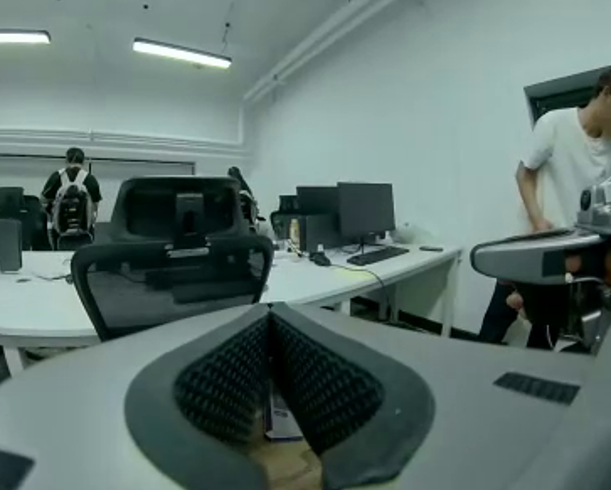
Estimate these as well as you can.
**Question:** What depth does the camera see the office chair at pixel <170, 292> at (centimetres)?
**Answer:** 57.7cm

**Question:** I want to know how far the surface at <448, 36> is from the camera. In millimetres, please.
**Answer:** 1532mm

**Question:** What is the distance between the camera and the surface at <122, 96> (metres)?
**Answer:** 2.755m

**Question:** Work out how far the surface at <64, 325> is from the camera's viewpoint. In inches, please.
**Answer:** 21.6in

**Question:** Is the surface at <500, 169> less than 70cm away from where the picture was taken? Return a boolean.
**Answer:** False

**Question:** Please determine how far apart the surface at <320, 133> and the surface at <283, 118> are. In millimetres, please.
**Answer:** 907mm

